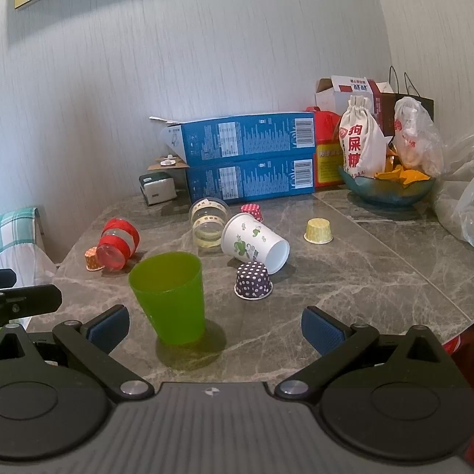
**Which statement about distance from the camera is true: the red-banded jar near column 119, row 242 is nearer or the green cup near column 165, row 282 is nearer?**
the green cup is nearer

**From the camera, which is not to the right of the other, the red-banded jar near column 119, row 242 or the white paper cup near column 246, row 239?**
the red-banded jar

**Pushing the red-banded jar near column 119, row 242 from its left side in the image, would it travel toward the edge or the middle of the photo?**
the middle

**Which piece, right or left, would the green cup near column 165, row 282 land in if the picture were sliced top to bottom at a point between the white paper cup near column 246, row 239 and the green cup near column 165, row 282?**
left

